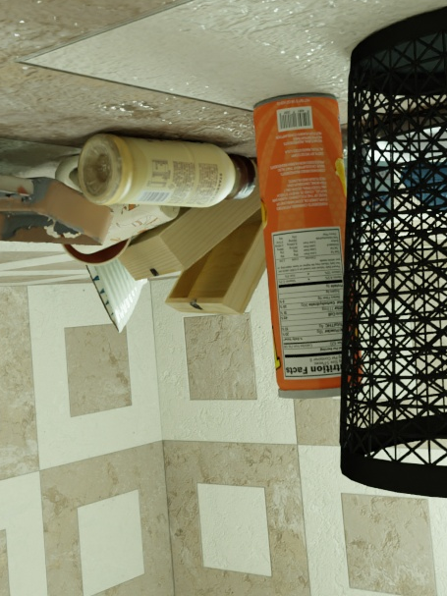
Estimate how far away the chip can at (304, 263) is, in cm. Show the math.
Edge pixels: (296, 94), (319, 396)
True size across the line of sight ~ 21.9 cm
Size in the image = sqrt((319 - 296)**2 + (396 - 94)**2) = 303 px
Focal length ~ 900 px
Depth = focal length * true size / size in the image = 900 * 21.9 / 303 = 65.0 cm
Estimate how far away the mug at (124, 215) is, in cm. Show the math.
Edge pixels: (58, 163), (171, 220)
True size across the line of sight ~ 11.8 cm
Size in the image = sqrt((171 - 58)**2 + (220 - 163)**2) = 127 px
Depth = focal length * true size / size in the image = 900 * 11.8 / 127 = 83.6 cm
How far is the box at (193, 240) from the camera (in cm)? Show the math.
Edge pixels: (118, 256), (265, 256)
True size across the line of sight ~ 16.1 cm
Size in the image = 265 - 118 = 147 px
Depth = focal length * true size / size in the image = 900 * 16.1 / 147 = 98.6 cm
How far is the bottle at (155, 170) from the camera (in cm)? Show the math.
Edge pixels: (77, 168), (255, 173)
True size across the line of sight ~ 14.9 cm
Size in the image = sqrt((255 - 77)**2 + (173 - 168)**2) = 178 px
Depth = focal length * true size / size in the image = 900 * 14.9 / 178 = 75.3 cm
